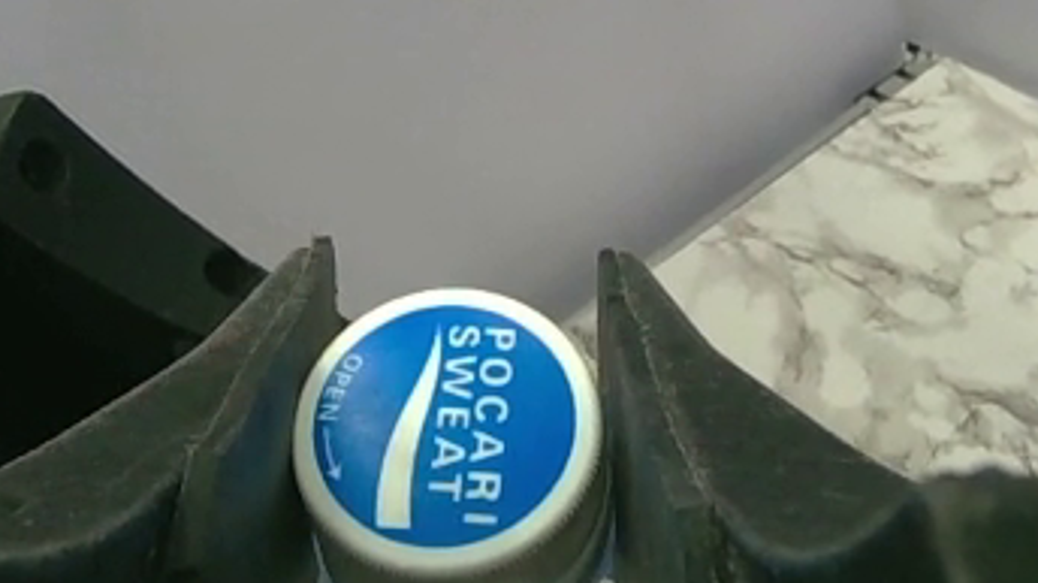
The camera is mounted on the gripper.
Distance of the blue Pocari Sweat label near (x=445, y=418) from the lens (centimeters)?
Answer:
11.1
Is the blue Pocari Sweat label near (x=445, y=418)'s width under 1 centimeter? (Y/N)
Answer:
N.
